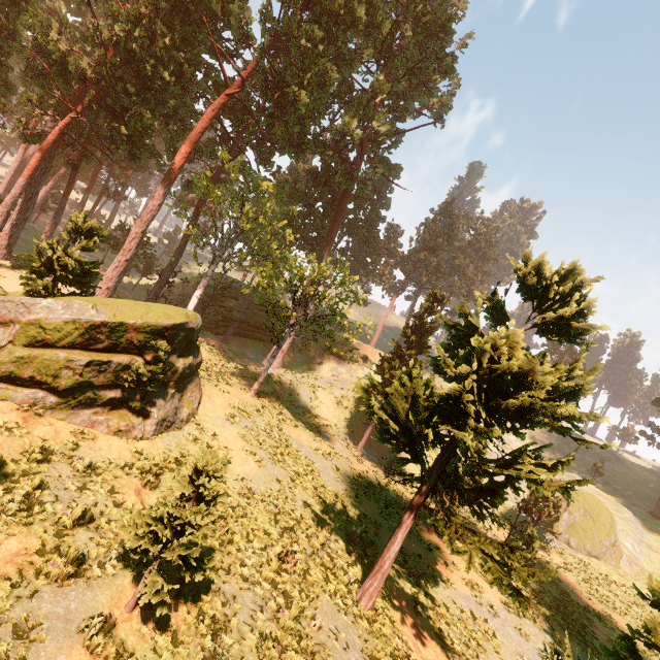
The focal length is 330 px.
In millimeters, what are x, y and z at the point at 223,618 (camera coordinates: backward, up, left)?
(-7898, -6899, 2555)

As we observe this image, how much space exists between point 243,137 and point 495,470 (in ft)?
134

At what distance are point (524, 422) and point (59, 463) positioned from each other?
44.4ft

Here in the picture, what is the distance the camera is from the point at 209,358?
2828 cm

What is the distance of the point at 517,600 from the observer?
922 cm

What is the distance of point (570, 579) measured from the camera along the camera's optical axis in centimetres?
2512

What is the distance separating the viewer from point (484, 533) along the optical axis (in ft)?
83.7

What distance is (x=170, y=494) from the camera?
11.0 m

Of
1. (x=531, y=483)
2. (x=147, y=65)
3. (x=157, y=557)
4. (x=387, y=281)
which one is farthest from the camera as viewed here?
(x=387, y=281)

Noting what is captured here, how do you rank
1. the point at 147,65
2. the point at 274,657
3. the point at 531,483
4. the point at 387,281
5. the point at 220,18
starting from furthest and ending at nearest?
1. the point at 387,281
2. the point at 220,18
3. the point at 147,65
4. the point at 531,483
5. the point at 274,657

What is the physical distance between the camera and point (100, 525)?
8.39m

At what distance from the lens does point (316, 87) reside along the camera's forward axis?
27.5 m

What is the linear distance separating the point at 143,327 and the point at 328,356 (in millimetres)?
36211

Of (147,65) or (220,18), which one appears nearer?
(147,65)

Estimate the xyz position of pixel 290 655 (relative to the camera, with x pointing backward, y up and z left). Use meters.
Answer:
(-7.71, -7.60, 0.93)

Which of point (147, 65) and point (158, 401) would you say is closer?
point (158, 401)

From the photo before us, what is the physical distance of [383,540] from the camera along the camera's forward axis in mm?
16078

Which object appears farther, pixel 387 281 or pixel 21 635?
pixel 387 281

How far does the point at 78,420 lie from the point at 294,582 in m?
9.09

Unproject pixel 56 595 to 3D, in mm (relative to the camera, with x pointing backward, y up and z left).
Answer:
(-6383, -5136, 5296)

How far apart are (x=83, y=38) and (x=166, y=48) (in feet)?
40.7

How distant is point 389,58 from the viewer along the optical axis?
97.9ft

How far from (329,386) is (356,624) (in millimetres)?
25930
